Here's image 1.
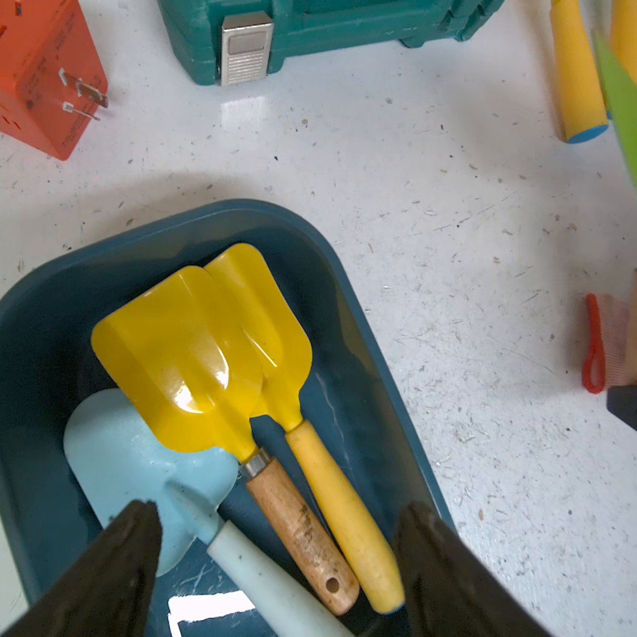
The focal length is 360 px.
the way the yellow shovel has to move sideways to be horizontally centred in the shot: right.
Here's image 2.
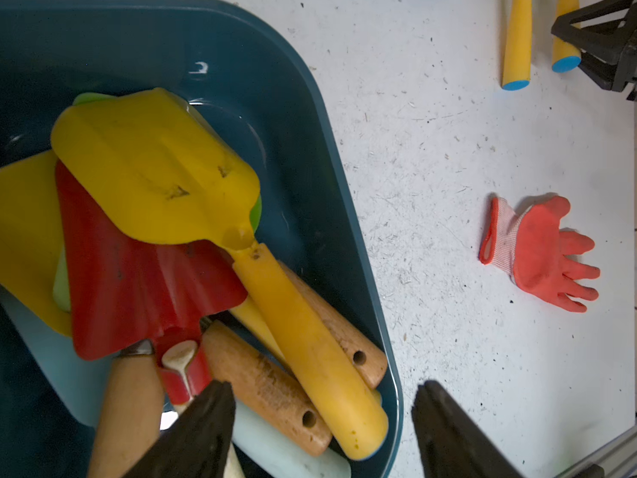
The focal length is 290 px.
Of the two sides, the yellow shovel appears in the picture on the left.
